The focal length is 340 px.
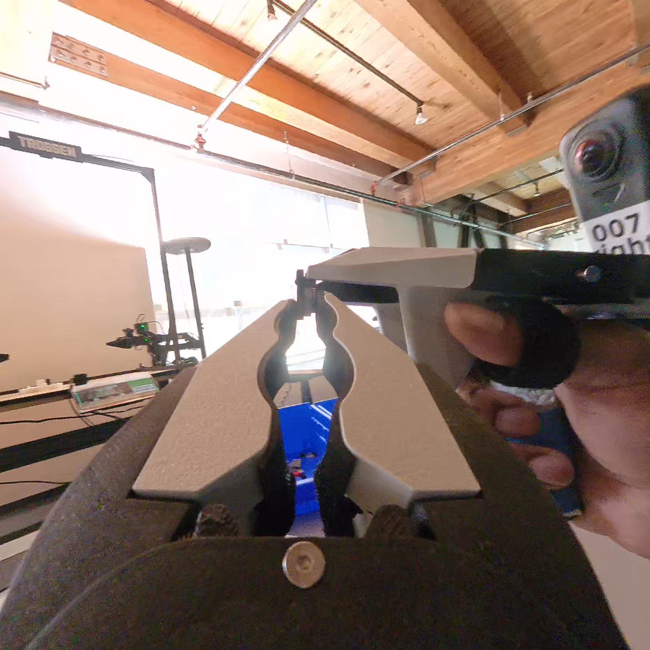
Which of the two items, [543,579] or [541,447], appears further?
[541,447]

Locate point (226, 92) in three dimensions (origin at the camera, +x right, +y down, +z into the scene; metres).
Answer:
(-0.844, -1.949, 2.872)

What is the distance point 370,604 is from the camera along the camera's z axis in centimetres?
4.6

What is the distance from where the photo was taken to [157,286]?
2758 mm

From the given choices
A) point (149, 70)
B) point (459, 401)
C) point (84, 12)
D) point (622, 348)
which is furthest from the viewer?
point (149, 70)

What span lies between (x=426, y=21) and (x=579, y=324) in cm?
335.0

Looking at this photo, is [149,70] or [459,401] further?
[149,70]

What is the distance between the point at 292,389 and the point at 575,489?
3397 millimetres

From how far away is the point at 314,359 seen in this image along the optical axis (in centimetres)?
377.4

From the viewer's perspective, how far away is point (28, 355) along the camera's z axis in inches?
80.37

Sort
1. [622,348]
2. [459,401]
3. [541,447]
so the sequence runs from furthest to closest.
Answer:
1. [541,447]
2. [622,348]
3. [459,401]

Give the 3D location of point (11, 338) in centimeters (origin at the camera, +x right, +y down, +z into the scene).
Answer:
(-196.1, 8.3, 199.6)

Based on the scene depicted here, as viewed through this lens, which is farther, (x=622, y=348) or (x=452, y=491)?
(x=622, y=348)

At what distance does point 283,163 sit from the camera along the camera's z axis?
3.890 meters

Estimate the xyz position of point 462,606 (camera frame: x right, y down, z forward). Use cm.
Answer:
(1.8, 3.8, 4.6)

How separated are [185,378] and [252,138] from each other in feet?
13.329

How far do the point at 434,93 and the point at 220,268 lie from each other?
9.905 feet

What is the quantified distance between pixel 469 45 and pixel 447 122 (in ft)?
4.448

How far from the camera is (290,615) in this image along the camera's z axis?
44 mm

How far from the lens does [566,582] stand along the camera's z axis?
2.09 inches

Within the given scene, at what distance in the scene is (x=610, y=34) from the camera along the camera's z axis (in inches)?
137.83

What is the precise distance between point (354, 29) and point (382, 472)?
3728 millimetres

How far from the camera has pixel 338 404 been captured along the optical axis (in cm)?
8.9
